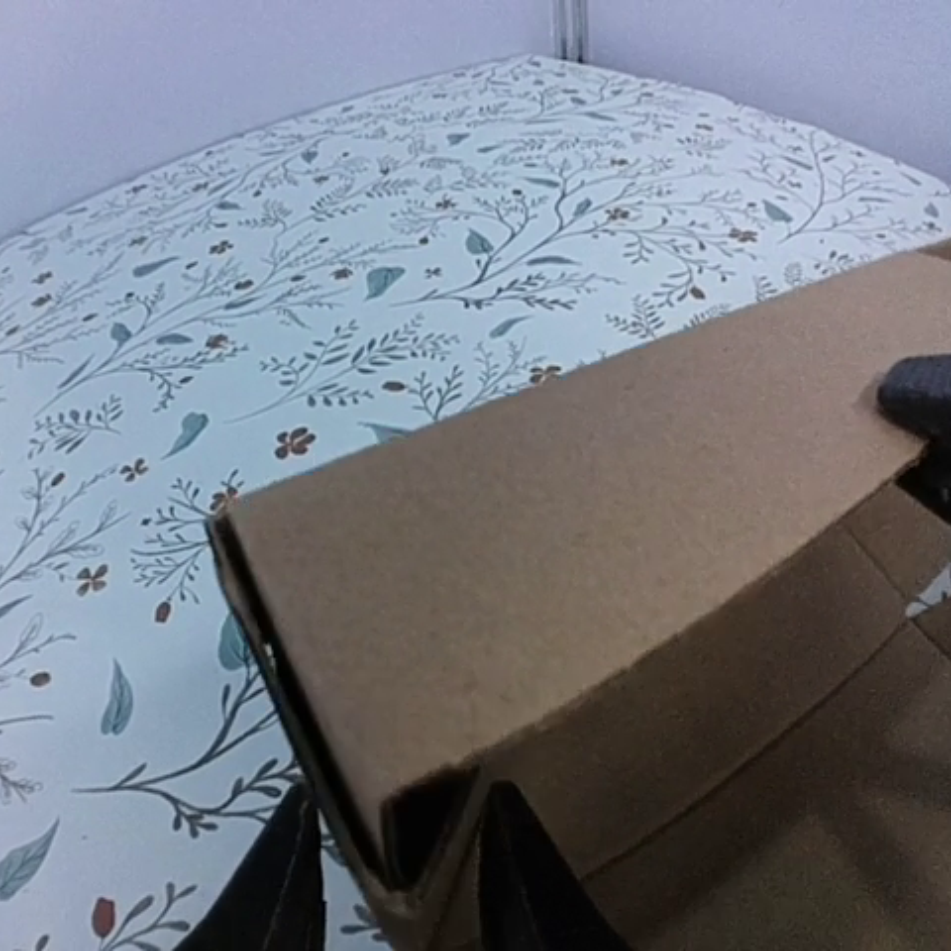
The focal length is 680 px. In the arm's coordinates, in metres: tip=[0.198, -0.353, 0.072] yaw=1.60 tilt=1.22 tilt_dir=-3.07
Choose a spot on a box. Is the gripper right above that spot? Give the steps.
Box: pixel (621, 589)
Going straight down, the gripper lands at: (404, 814)
Gap right in the image ≈ 0.026 m
Gap up in the image ≈ 0.009 m
Image right, in the arm's axes = (cos(yaw), sin(yaw)) = (cos(1.60), sin(1.60)) = (-0.029, 1.000)
Image up, in the arm's axes = (-sin(yaw), cos(yaw)) = (-1.000, -0.029)
Move = gap right × image right + gap up × image up = 0.026 × (-0.029, 1.000) + 0.009 × (-1.000, -0.029) = (-0.010, 0.026) m
New position = tip + move = (0.198, -0.353) + (-0.010, 0.026) = (0.188, -0.327) m
Length of the move = √((-0.010)² + 0.026²) = 0.028 m
Lined up (within 0.02 m)? 0.028 ≥ 0.02, so no
